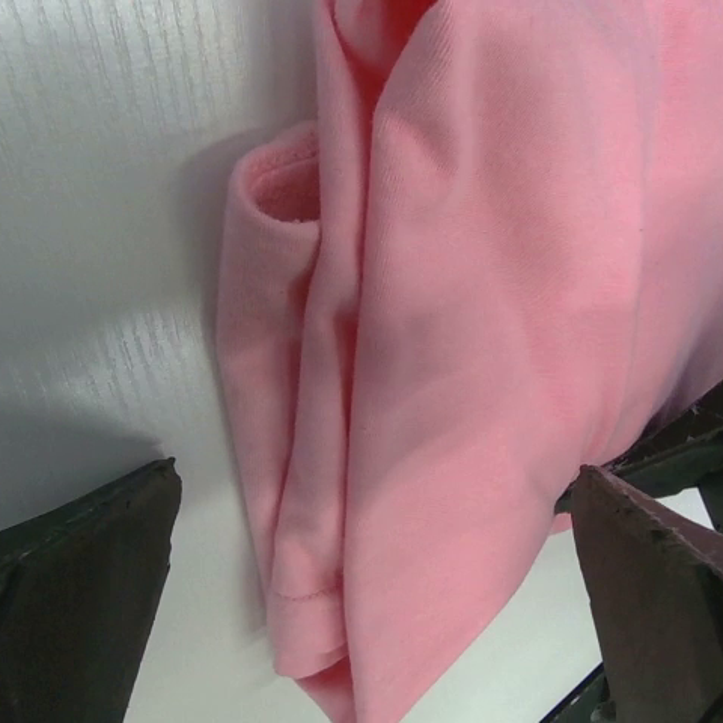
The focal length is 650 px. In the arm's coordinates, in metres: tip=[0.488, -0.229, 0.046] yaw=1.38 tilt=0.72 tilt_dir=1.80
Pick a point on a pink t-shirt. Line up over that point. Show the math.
Pink t-shirt: at (514, 302)
Where the gripper would land: (369, 469)
Gap right in the image ≈ 0.042 m
Gap up in the image ≈ 0.031 m
Image right, in the arm's axes = (cos(yaw), sin(yaw)) = (cos(1.38), sin(1.38)) = (0.190, 0.982)
Image up, in the arm's axes = (-sin(yaw), cos(yaw)) = (-0.982, 0.190)
Move = gap right × image right + gap up × image up = 0.042 × (0.190, 0.982) + 0.031 × (-0.982, 0.190) = (-0.022, 0.047) m
Goal = tip + move = (0.488, -0.229) + (-0.022, 0.047) = (0.466, -0.182) m
Distance to move = √((-0.022)² + 0.047²) = 0.052 m
Lined up already (within 0.02 m)? 0.052 ≥ 0.02, so no
